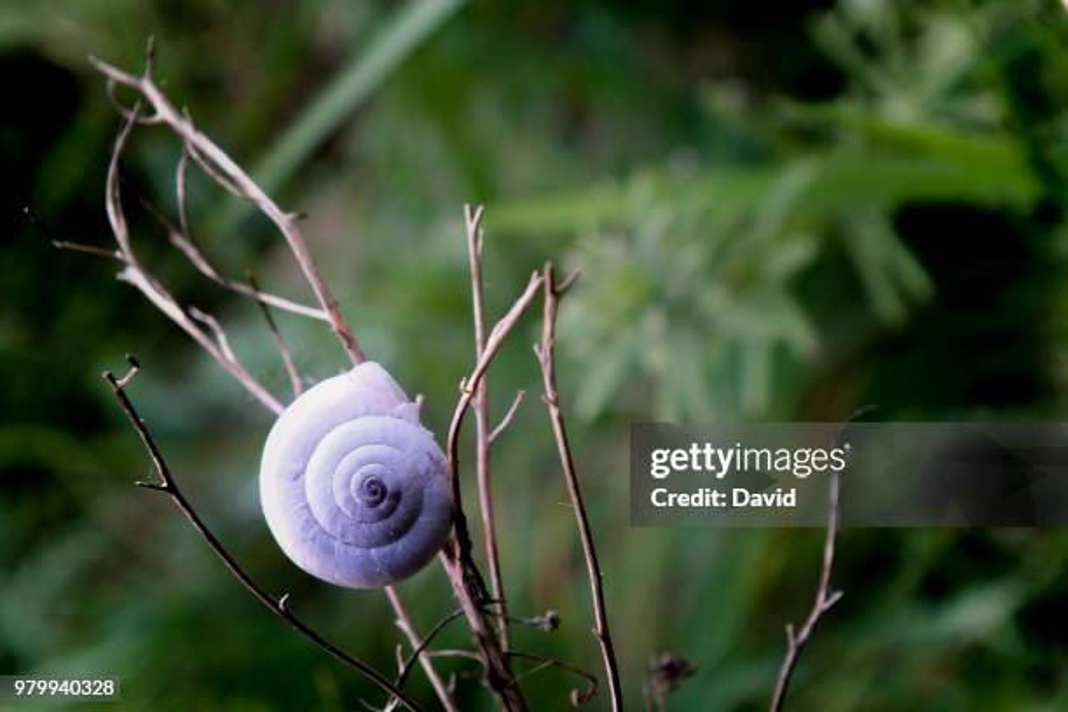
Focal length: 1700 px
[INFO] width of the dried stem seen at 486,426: 1 mm
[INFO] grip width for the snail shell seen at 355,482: 14 mm
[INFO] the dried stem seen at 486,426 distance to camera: 126 mm
